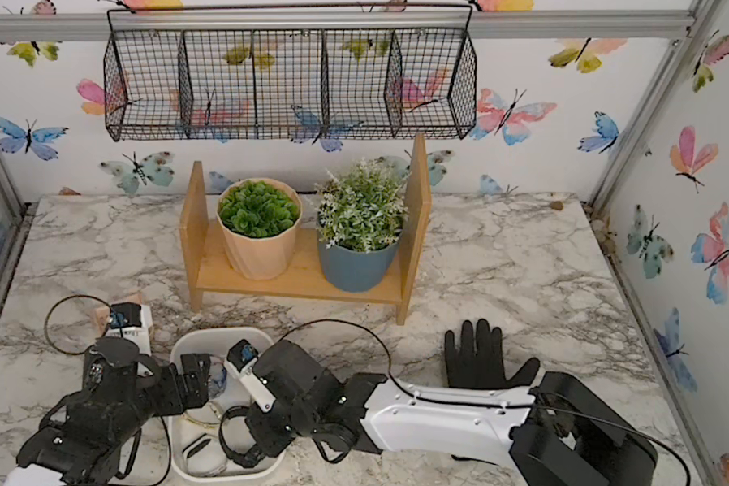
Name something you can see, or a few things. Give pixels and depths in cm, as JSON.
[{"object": "wooden shelf stand", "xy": [209, 276], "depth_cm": 102.2}, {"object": "blue pot white-green plant", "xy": [360, 214], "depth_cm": 89.8}, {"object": "pink pot green plant", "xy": [258, 217], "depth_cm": 94.6}]
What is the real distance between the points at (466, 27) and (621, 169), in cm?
46.9
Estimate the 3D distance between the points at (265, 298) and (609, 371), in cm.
57.8
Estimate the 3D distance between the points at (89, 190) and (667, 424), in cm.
110.5
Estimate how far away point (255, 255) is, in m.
0.94
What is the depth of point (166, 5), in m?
0.96
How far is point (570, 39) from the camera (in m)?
1.00
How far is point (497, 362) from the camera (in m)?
0.99
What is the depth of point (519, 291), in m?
1.10
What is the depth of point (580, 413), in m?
0.51
